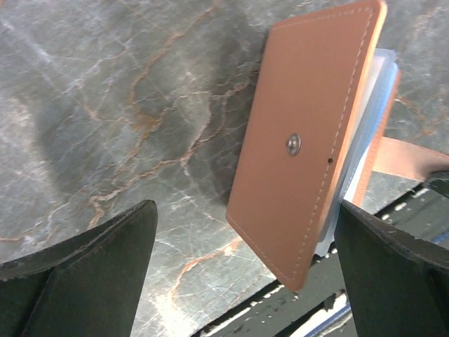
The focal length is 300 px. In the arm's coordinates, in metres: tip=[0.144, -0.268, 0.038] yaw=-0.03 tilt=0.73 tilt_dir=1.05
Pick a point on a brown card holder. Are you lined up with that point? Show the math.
Brown card holder: pixel (310, 133)
Spot straight below the gripper: (222, 189)
Gap right in the picture ≈ 0.019 m
Gap up in the picture ≈ 0.039 m
Picture right, in the arm's axes = (cos(yaw), sin(yaw)) = (cos(-0.03), sin(-0.03)) = (1.000, -0.030)
Picture up, in the arm's axes = (-sin(yaw), cos(yaw)) = (0.030, 1.000)
Move = gap right * picture right + gap up * picture up = 0.019 * (1.000, -0.030) + 0.039 * (0.030, 1.000) = (0.020, 0.038) m
New position = tip + move = (0.144, -0.268) + (0.020, 0.038) = (0.164, -0.230) m
Distance to move = sqrt(0.020^2 + 0.038^2) = 0.043 m
Lined up (within 0.02 m)? 0.043 >= 0.02, so no
